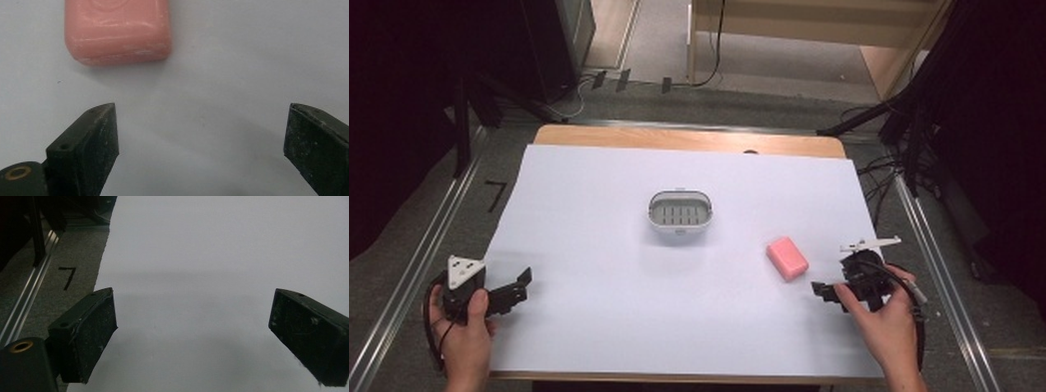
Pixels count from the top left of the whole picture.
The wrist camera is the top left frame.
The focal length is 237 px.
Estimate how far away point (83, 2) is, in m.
0.113
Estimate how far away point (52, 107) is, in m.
0.136
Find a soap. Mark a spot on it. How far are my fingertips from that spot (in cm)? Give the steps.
Where the fingertips would meet: at (201, 118), depth ≈ 11.2 cm
Soap: at (116, 17), depth ≈ 11.1 cm
Forward = object depth − fingertip depth = 11.1 − 11.2 = -0.1 cm
Right of the fingertips ≈ -4.0 cm
Down from the fingertips ≈ -4.8 cm
Distance = √(forward² + right² + down²) = √((-0.1)² + (-4.0)² + (-4.8)²) = 6.2 cm
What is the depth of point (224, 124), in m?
0.126
